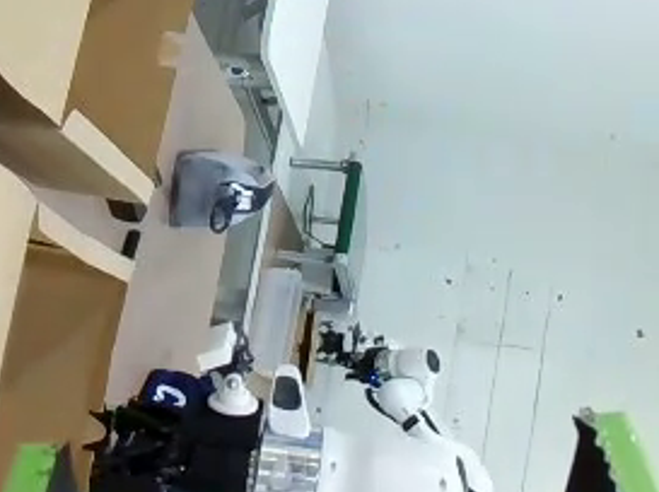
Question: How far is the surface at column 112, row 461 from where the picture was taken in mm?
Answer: 659 millimetres

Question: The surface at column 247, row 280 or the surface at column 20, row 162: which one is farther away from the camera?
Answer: The surface at column 247, row 280

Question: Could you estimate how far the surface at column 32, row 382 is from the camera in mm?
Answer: 599 millimetres

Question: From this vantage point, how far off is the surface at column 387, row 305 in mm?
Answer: 3657 millimetres

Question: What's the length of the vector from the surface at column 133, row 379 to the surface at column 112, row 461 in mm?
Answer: 265 millimetres

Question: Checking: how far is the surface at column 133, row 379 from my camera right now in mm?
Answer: 919 millimetres

